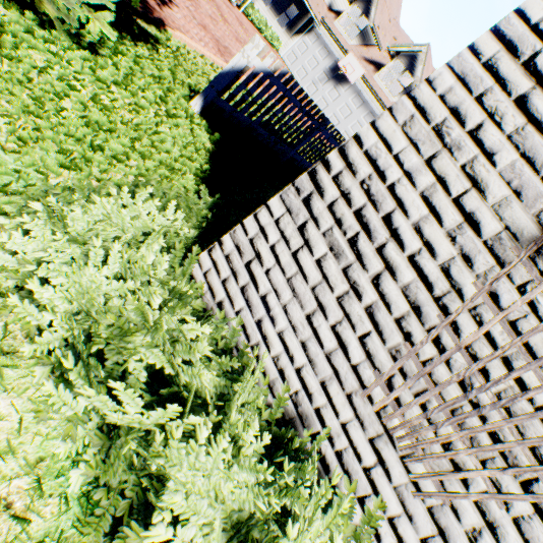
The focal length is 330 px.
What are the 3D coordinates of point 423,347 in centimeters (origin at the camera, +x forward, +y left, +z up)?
(169, -81, -40)

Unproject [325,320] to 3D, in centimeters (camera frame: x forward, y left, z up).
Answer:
(197, -33, -29)

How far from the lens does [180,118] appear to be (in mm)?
4537

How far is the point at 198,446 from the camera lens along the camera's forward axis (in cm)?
166

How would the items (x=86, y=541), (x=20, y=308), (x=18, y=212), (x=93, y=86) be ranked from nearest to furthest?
(x=86, y=541)
(x=20, y=308)
(x=18, y=212)
(x=93, y=86)

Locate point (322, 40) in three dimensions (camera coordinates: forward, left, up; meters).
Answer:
(20.43, -3.41, 15.20)

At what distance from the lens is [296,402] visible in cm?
207

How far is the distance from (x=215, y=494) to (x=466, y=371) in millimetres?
1307

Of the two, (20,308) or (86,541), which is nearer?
(86,541)

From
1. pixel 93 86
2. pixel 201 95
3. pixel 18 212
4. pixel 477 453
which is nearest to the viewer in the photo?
pixel 477 453

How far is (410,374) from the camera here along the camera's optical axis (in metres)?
1.73

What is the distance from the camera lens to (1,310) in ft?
5.79

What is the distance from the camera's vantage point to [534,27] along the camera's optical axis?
1.42 m

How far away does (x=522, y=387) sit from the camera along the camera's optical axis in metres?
1.48

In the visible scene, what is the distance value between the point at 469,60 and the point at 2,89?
3.84 m

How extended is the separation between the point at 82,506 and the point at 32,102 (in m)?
3.46

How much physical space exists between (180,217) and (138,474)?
1.83 meters

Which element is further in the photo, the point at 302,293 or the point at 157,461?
the point at 302,293

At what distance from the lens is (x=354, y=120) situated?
19411mm

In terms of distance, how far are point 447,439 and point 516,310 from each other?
0.72 meters

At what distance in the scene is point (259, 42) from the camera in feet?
14.0

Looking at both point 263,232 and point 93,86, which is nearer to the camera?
point 263,232

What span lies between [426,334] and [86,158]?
3266mm
